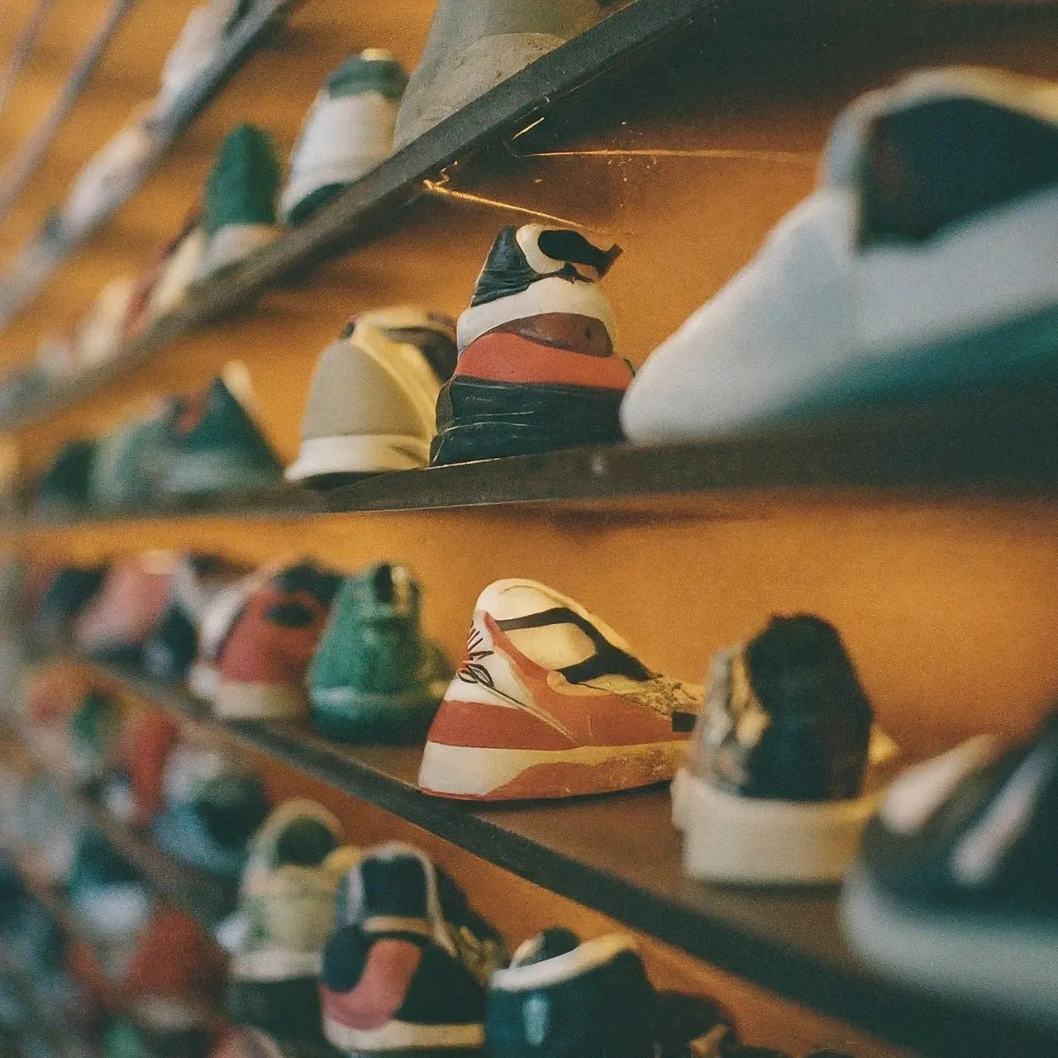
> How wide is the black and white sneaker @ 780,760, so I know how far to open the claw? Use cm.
That'd be about 9.4 centimetres.
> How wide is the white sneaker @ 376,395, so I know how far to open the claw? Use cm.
That'd be about 9.5 centimetres.
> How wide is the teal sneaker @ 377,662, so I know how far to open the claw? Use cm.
That'd be about 9.8 centimetres.
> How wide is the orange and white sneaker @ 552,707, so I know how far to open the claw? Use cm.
That'd be about 12.2 centimetres.
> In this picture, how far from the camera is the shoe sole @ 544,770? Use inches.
Around 37.2 inches.
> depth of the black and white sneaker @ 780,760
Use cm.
Looks like 79.1 centimetres.
